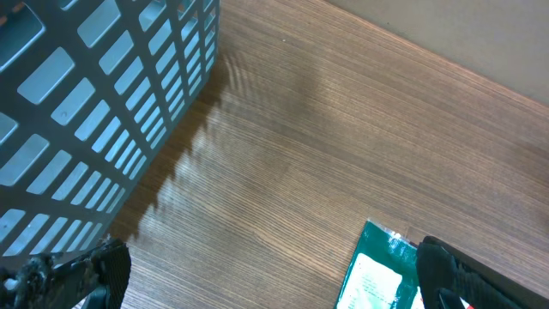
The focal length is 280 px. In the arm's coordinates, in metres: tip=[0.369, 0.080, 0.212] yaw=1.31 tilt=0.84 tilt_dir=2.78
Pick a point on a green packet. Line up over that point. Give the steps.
Green packet: pixel (380, 284)
Spot straight below the gripper: (251, 260)
Gap right in the image ~ 0.140 m
Gap up in the image ~ -0.024 m
Image right, in the arm's axes = (cos(yaw), sin(yaw)) = (cos(1.31), sin(1.31)) = (0.258, 0.966)
Image up, in the arm's axes = (-sin(yaw), cos(yaw)) = (-0.966, 0.258)
Move = gap right * image right + gap up * image up = 0.140 * (0.258, 0.966) + (-0.024) * (-0.966, 0.258) = (0.059, 0.129) m
New position = tip + move = (0.369, 0.080) + (0.059, 0.129) = (0.428, 0.209) m
Length of the move = sqrt(0.059**2 + 0.129**2) = 0.142 m
Lined up before moving (within 0.02 m)? 0.142 >= 0.02, so no
